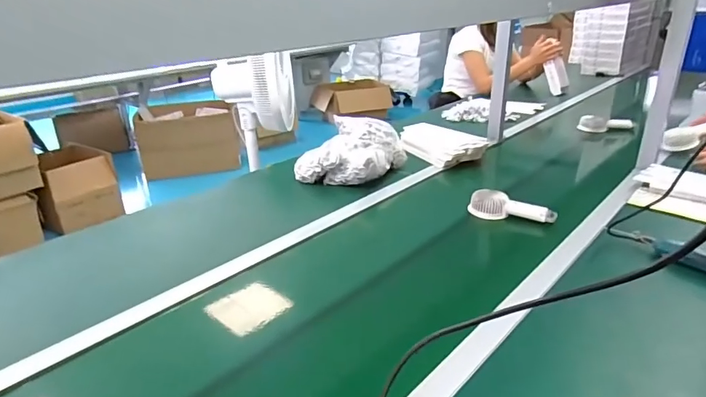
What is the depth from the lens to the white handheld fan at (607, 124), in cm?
152.7
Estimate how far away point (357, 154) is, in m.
1.163
